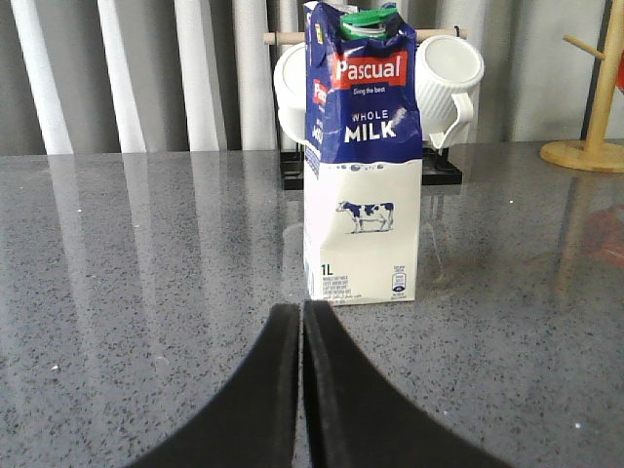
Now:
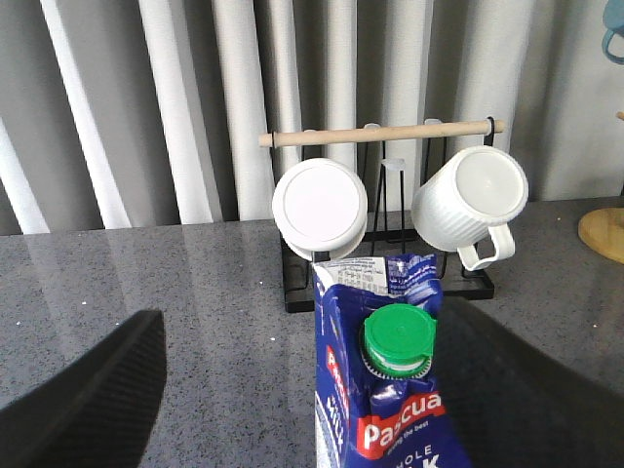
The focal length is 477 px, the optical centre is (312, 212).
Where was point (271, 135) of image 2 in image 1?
[274, 33]
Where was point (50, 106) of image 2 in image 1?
[84, 37]
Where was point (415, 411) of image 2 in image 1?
[375, 74]
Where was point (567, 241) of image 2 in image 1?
[530, 158]
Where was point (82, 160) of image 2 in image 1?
[107, 88]
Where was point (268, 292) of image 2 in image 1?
[267, 181]
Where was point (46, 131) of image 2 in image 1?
[79, 58]
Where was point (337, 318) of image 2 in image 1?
[320, 14]
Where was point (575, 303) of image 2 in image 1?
[533, 185]
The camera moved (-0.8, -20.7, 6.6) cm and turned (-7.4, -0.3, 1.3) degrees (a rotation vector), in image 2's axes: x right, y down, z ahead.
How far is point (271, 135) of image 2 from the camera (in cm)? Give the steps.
Match in image 1: (274, 33)
Lens distortion: small
With the camera's turn undone = (274, 33) rotated by (7.4, 0.3, -1.3) degrees = (269, -40)
Parallax in y = -40 - 135 = -175 px
Pixels from centre = -40 - 212 = -252 px
Depth = (focal length * move down - pixels from centre * move ahead) / parallax = (477 * (-20.7) - (-252) * 6.6) / (-175) = (-9873.9 - (-1663.2)) / (-175) = -8210.7 / (-175) = 46.9 cm
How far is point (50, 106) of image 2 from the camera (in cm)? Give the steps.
Match in image 1: (84, 37)
Lens distortion: small
With the camera's turn undone = (84, 37) rotated by (7.4, 0.3, -1.3) degrees = (69, -31)
Parallax in y = -31 - 106 = -137 px
Pixels from centre = -31 - 212 = -243 px
Depth = (focal length * move down - pixels from centre * move ahead) / parallax = (477 * (-20.7) - (-243) * 6.6) / (-137) = (-9873.9 - (-1603.8)) / (-137) = -8270.1 / (-137) = 60.4 cm
